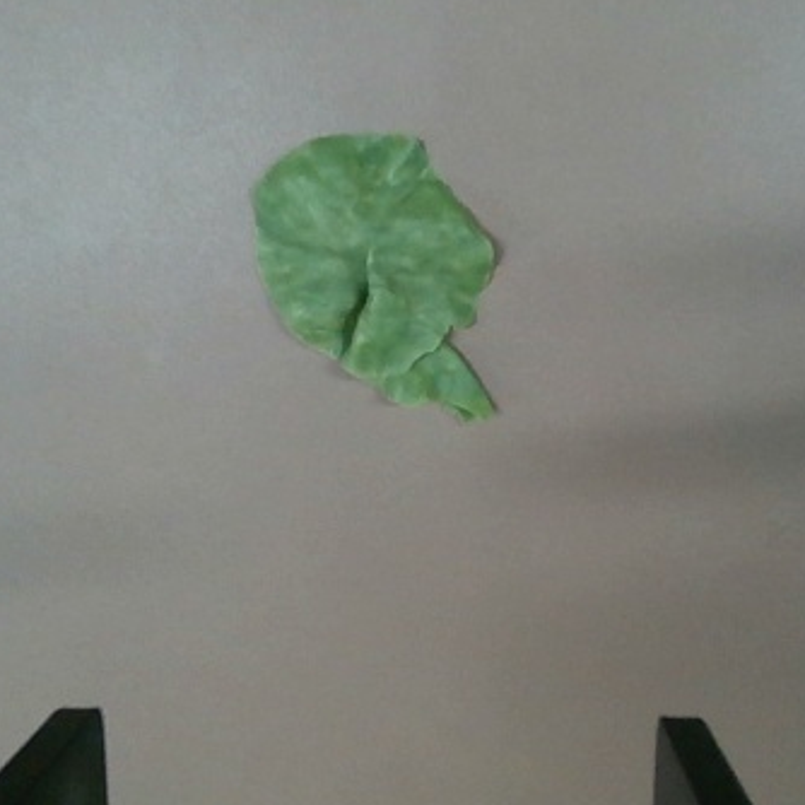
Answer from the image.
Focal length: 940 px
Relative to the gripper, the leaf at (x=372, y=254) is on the left.
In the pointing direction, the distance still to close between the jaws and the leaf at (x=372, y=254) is 263 mm.
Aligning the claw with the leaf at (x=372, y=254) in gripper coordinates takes 21 mm left and 109 mm up.
